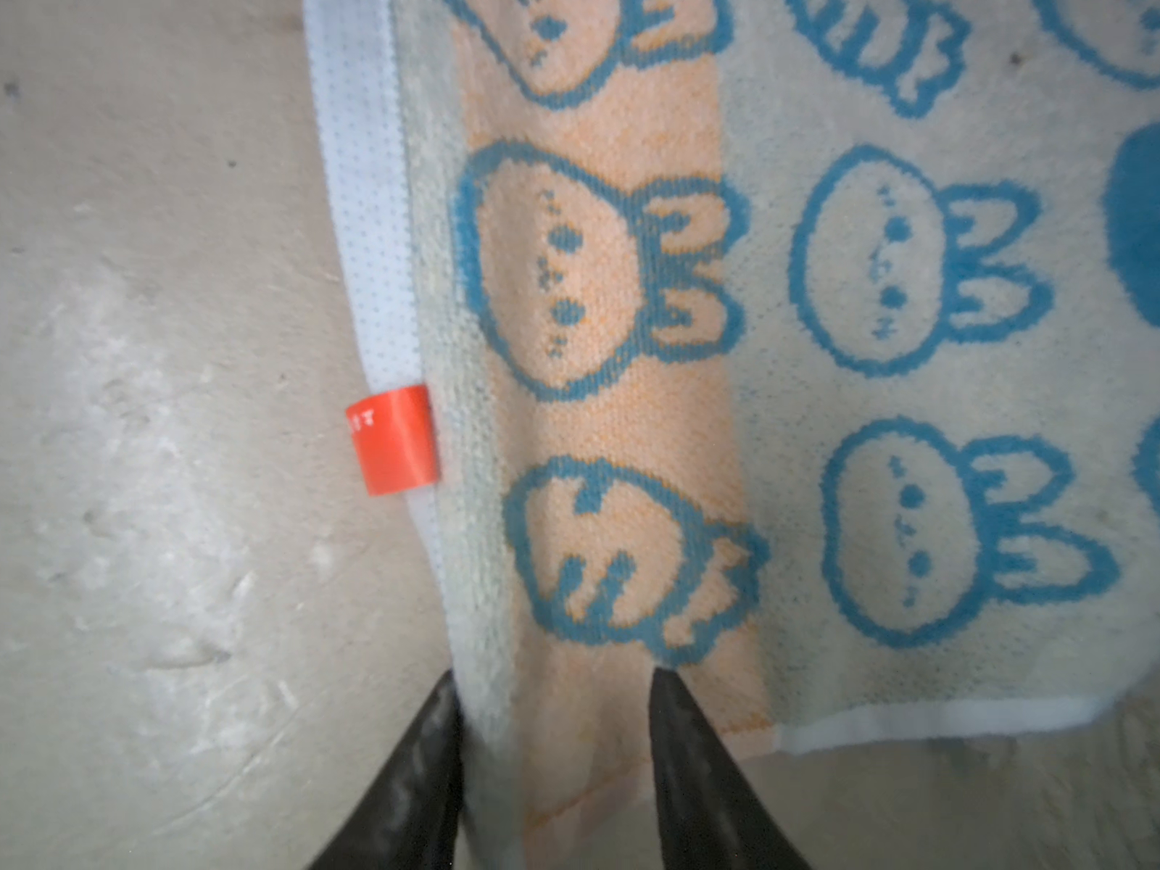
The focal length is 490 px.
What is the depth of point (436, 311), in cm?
9.5
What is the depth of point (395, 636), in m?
0.097
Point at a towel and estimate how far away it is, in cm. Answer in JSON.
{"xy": [813, 282], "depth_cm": 11.6}
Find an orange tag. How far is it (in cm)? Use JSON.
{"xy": [392, 421], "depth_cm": 9.1}
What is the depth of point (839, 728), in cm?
11.4
